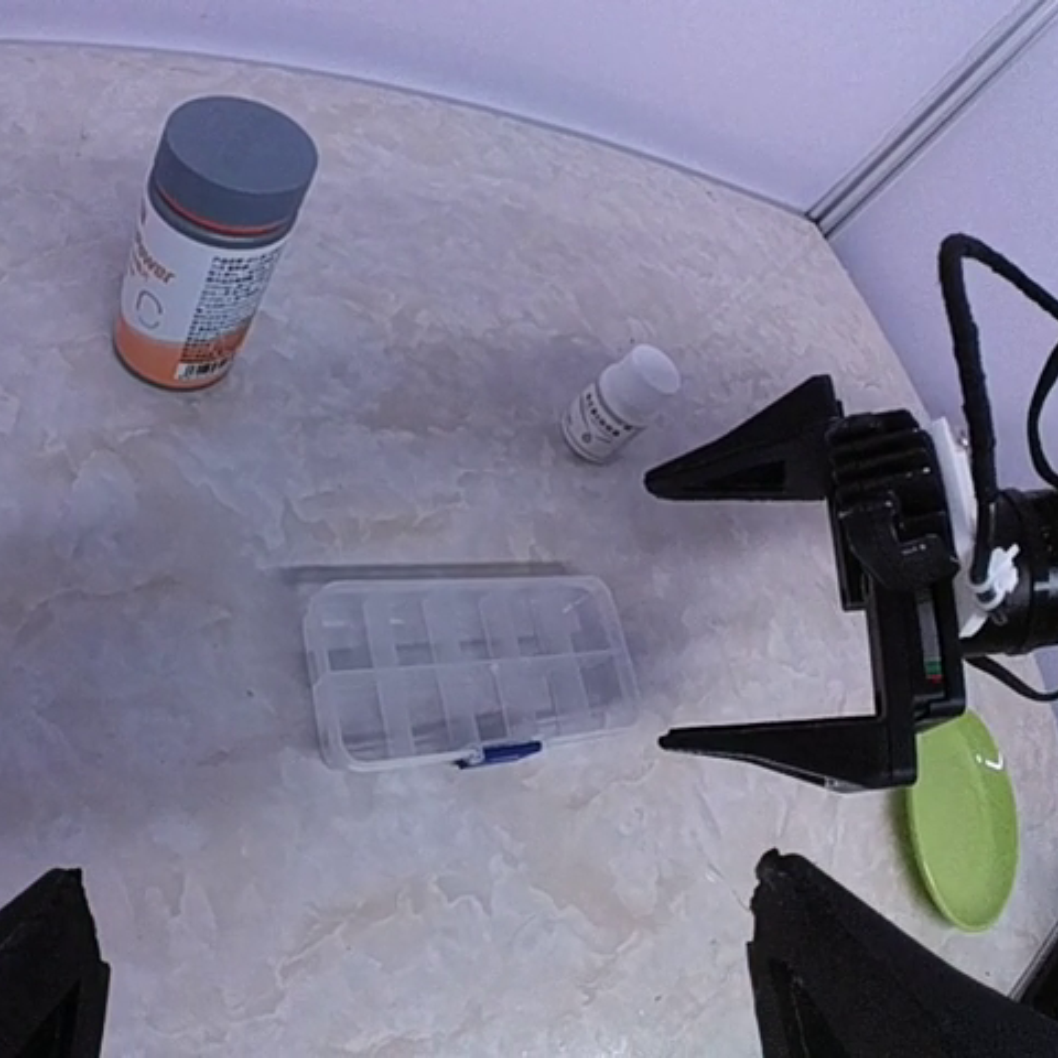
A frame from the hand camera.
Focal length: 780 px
> For the bottle at (605,417), is its width over 1.9cm?
[A] Yes
[B] No
A
> How far do you reckon the lid at (232,164) is from the bottle at (605,417)?
[A] 45.8cm
[B] 20.9cm
B
> Camera distance of the bottle at (605,417)?
[A] 35.5cm
[B] 70.0cm
A
